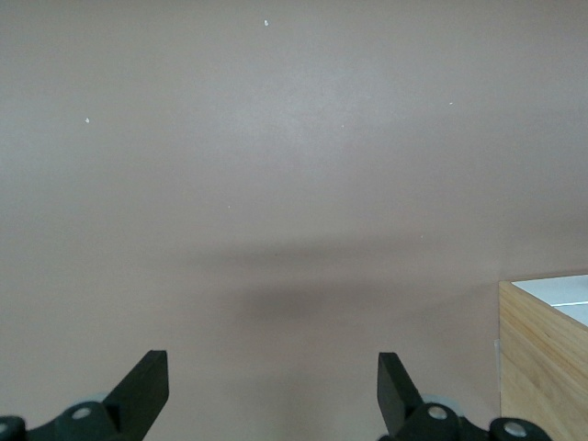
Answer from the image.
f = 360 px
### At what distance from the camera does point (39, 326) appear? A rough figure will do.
615 mm.

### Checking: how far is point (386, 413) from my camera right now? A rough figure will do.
134 mm.

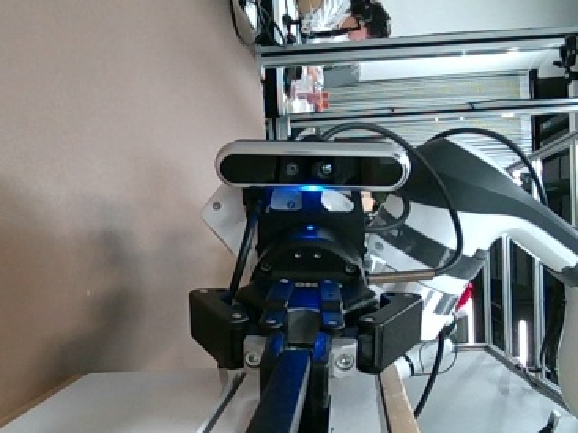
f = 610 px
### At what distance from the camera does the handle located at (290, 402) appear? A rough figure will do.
175 mm.

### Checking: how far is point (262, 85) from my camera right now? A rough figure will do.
1452 mm.

